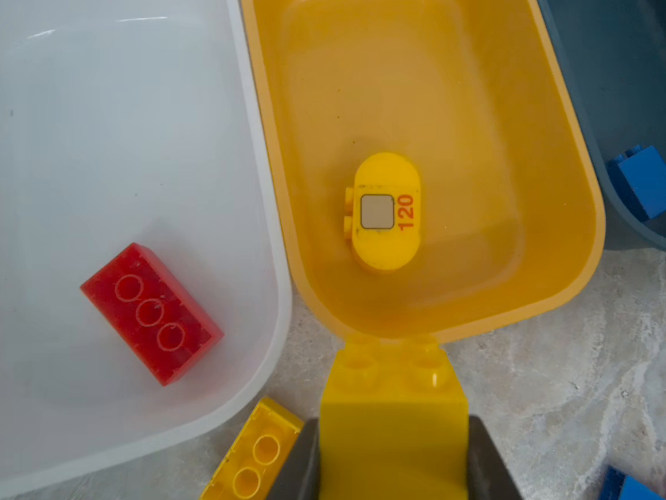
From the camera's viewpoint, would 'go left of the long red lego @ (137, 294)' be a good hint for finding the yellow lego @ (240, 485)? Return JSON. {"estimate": "no"}
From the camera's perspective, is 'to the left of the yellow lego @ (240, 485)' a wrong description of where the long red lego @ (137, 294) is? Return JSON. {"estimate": "no"}
